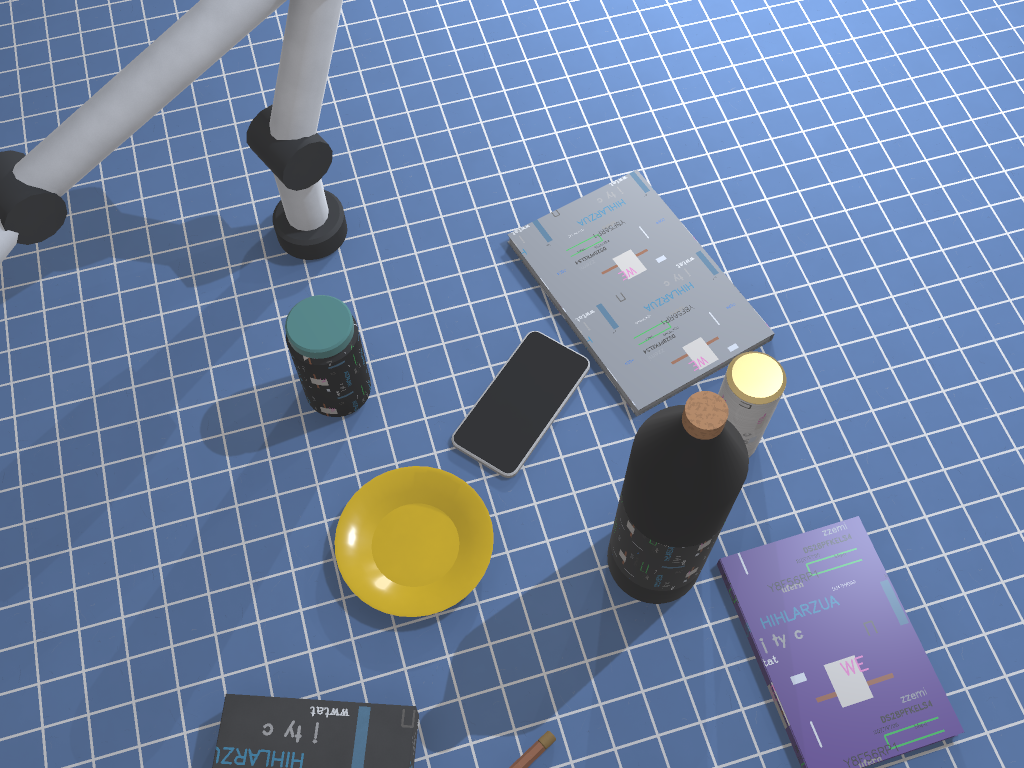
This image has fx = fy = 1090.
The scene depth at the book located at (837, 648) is 0.969 metres.
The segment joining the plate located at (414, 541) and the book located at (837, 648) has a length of 0.395 metres.
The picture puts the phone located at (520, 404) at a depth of 1.090 metres.
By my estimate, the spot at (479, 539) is 1.018 metres from the camera.
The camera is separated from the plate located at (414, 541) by 1.027 metres.
